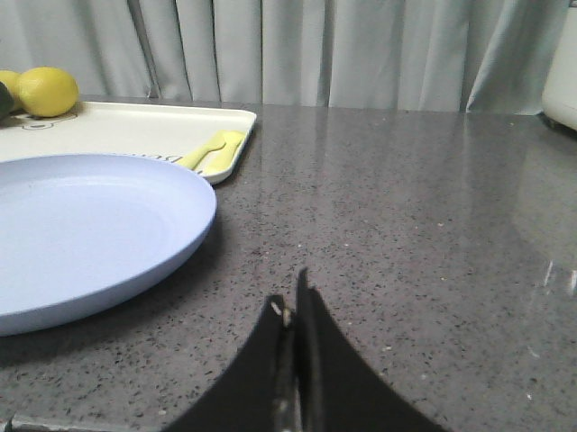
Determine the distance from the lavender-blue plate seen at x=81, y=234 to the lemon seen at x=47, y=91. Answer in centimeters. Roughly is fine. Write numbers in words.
Thirty-four centimetres.

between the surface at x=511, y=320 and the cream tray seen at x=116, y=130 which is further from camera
The cream tray seen at x=116, y=130.

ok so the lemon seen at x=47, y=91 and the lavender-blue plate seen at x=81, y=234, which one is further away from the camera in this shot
The lemon.

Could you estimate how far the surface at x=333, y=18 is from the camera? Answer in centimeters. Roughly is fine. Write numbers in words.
Sixty-eight centimetres.

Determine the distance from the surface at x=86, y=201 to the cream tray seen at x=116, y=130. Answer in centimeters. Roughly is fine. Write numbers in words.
Twenty-three centimetres.

